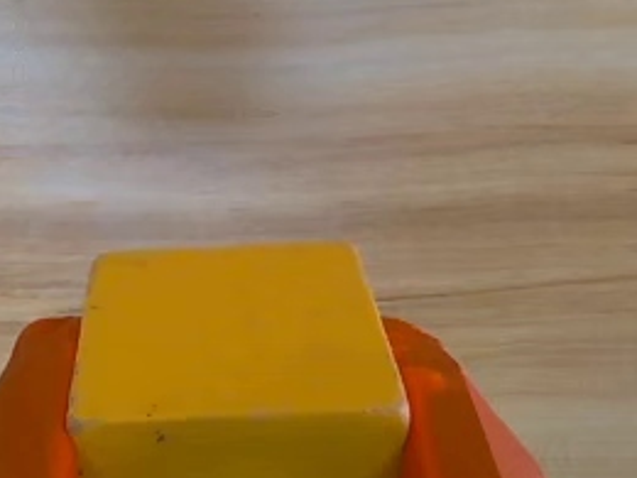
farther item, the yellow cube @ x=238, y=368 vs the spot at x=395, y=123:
The spot at x=395, y=123.
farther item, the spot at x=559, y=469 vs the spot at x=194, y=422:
The spot at x=559, y=469.
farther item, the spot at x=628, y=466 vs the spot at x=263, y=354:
The spot at x=628, y=466.
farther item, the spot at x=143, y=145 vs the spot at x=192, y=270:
The spot at x=143, y=145.
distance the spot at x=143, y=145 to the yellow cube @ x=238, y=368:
11.0 centimetres.
